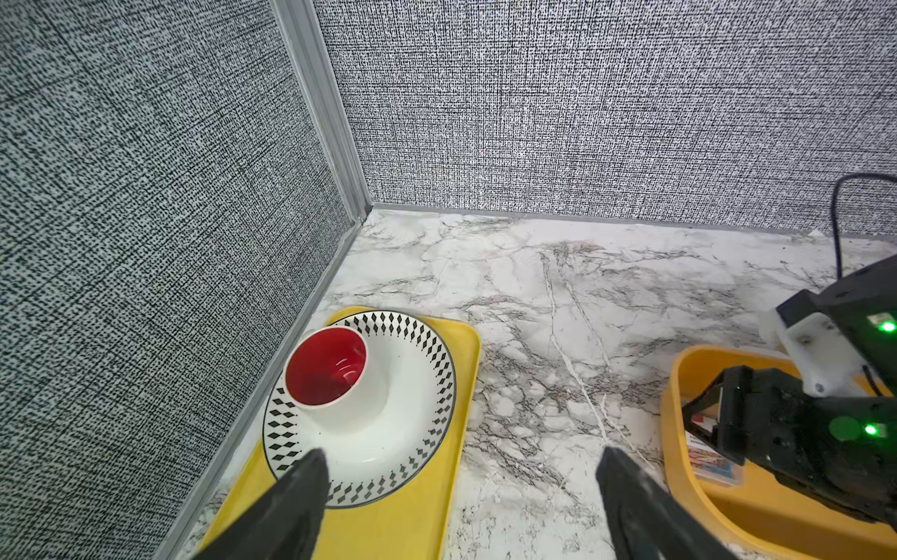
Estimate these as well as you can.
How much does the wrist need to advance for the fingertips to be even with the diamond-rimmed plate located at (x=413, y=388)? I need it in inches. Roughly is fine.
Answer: Looks like 8 inches.
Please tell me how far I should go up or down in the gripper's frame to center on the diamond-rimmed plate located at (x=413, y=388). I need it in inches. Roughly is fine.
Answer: It's 7 inches down.
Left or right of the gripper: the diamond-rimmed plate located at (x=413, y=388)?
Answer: Left, no doubt.
